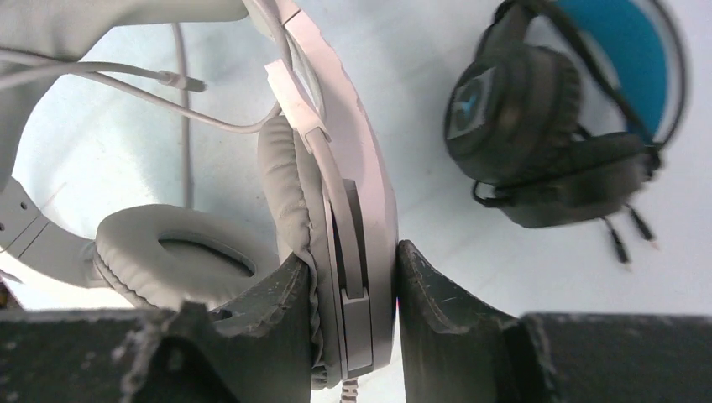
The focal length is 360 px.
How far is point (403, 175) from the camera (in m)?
0.305
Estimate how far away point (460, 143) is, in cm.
25.8
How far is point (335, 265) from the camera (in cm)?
11.7
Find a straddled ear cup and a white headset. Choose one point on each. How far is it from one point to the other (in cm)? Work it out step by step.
Straddled ear cup: pixel (290, 172), depth ≈ 12.4 cm
White headset: pixel (322, 168), depth ≈ 11.6 cm
Offset across the image ≈ 1.2 cm
Depth offset = 12.4 − 11.6 = 0.8 cm
Straight-line distance = √(offset across the image² + depth offset²) = √(1.2² + 0.8²) = 1.4 cm
